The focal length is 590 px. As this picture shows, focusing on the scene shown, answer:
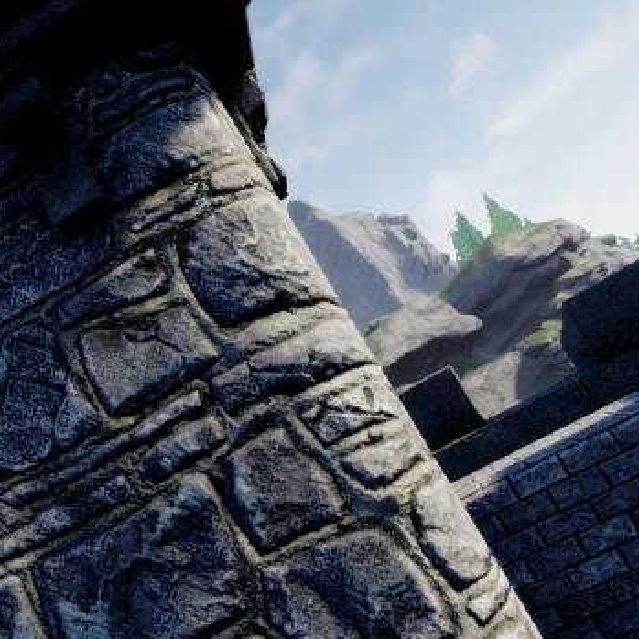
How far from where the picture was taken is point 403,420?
336 cm

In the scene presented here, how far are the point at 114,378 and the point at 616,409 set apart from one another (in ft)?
12.9

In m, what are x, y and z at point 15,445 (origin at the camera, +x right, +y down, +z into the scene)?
(-1.73, 0.71, 3.05)

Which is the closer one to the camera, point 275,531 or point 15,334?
point 275,531

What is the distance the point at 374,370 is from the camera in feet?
11.2

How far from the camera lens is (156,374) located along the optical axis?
3.15m

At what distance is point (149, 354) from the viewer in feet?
10.4

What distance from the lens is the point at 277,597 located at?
2.89 meters

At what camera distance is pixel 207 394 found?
3.13m

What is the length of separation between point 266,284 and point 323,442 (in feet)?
3.01

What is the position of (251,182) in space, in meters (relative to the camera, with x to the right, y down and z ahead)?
(-0.42, -0.77, 3.53)

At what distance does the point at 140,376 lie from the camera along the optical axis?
3.15 metres

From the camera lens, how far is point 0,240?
332 centimetres

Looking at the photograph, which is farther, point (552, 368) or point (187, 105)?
point (552, 368)

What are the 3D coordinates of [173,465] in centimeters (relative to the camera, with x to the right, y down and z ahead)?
(-80, 80, 304)

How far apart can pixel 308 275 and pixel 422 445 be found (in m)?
1.16

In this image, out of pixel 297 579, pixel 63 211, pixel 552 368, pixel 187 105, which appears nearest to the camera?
pixel 297 579

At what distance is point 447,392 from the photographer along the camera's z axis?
8797 mm

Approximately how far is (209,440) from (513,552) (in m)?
2.64

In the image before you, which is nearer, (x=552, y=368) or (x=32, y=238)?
(x=32, y=238)

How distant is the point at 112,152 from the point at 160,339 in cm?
115

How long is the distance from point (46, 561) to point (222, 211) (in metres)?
2.20

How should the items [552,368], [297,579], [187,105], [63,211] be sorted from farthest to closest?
[552,368], [187,105], [63,211], [297,579]
